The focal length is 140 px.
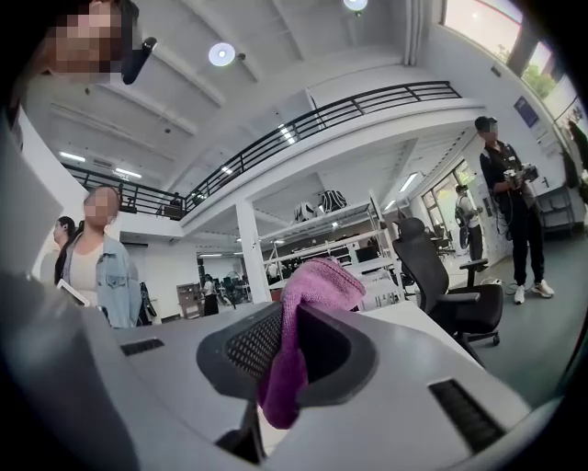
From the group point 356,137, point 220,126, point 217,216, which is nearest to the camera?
point 356,137

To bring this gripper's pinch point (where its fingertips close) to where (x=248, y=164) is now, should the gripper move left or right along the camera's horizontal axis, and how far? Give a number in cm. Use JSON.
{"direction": "left", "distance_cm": 97.9}

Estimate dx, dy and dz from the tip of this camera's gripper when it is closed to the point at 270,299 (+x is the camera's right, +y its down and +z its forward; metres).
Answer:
(-0.369, 1.064, 2.086)

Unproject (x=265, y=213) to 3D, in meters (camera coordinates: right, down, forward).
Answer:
(-0.774, -0.559, 3.917)

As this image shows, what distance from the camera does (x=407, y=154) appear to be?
2.071 metres

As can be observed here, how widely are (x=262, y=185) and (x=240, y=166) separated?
3.752 ft

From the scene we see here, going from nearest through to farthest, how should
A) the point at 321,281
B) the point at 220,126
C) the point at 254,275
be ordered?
1. the point at 321,281
2. the point at 254,275
3. the point at 220,126

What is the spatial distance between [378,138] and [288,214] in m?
3.315

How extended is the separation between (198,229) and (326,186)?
10.962ft

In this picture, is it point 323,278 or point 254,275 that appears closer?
point 323,278

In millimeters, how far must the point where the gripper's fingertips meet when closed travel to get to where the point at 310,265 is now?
36

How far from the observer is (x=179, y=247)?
4056 mm

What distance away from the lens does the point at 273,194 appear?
3.079 meters

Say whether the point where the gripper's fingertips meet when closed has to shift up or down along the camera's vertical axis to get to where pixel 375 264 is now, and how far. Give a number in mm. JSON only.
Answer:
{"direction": "down", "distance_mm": 374}

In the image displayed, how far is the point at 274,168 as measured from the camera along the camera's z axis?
220.1cm

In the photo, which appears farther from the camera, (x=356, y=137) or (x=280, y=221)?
(x=280, y=221)

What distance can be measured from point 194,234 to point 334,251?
5.702 metres

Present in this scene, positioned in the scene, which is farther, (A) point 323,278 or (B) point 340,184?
(B) point 340,184

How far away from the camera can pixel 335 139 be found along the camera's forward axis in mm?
1803

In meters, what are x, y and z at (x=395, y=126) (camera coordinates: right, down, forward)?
(1.500, -1.561, 1.443)

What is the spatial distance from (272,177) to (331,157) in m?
0.986

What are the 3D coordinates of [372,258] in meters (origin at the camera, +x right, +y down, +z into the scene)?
(1.426, 0.443, 2.259)

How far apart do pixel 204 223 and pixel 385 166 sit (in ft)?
14.471

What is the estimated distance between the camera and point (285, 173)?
6.919ft

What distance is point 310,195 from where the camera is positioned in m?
3.499

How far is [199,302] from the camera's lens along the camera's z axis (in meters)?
4.117

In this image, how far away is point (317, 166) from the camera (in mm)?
2002
